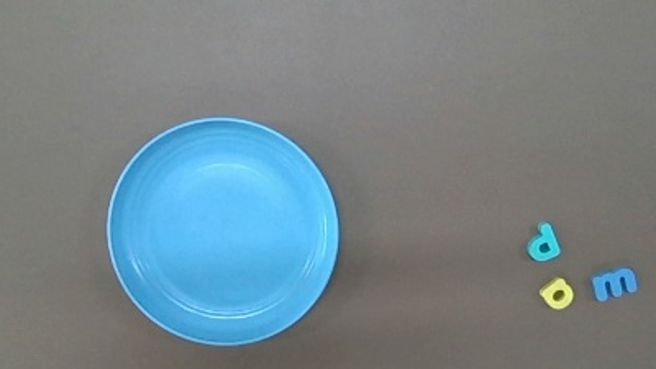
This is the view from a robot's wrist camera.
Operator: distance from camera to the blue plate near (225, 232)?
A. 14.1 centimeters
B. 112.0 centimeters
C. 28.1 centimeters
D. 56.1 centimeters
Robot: D.
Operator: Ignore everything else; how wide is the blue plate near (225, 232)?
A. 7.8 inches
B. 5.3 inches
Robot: A.
